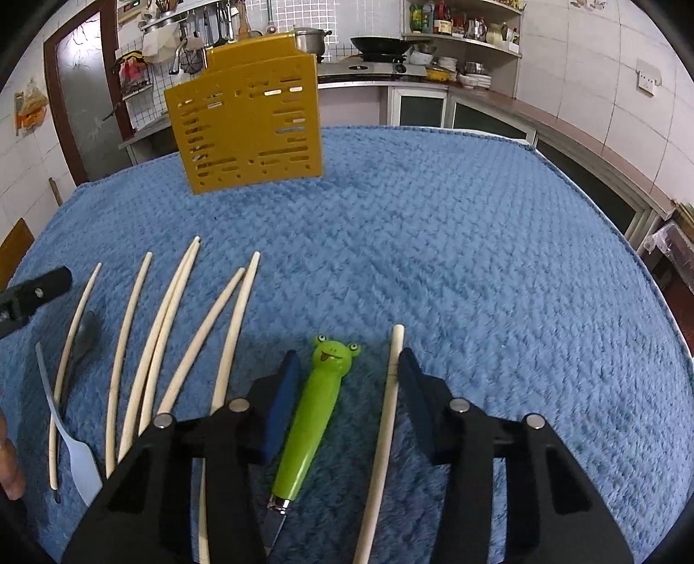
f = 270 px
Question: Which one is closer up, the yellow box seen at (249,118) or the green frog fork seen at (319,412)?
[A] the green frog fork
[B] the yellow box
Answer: A

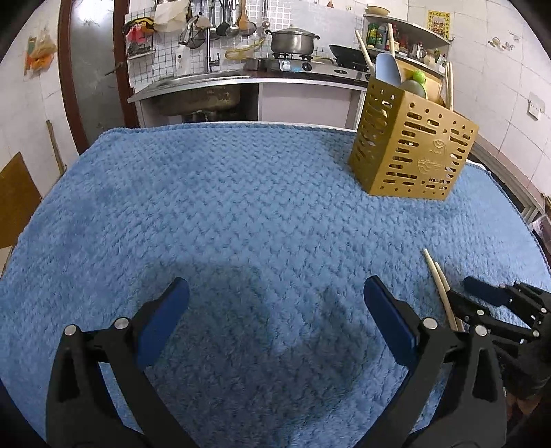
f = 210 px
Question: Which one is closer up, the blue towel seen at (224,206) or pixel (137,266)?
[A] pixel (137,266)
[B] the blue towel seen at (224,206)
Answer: A

